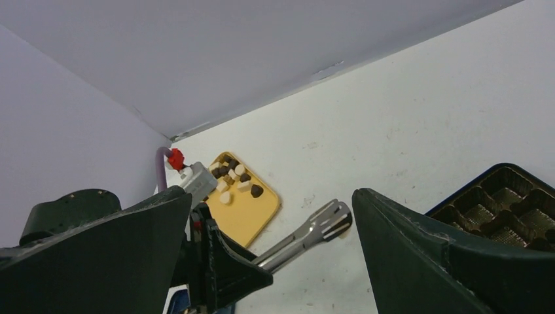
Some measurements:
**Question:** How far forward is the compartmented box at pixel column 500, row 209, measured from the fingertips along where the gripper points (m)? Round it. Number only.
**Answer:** 0.10

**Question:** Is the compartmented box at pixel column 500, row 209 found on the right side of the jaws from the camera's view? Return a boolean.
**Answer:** True

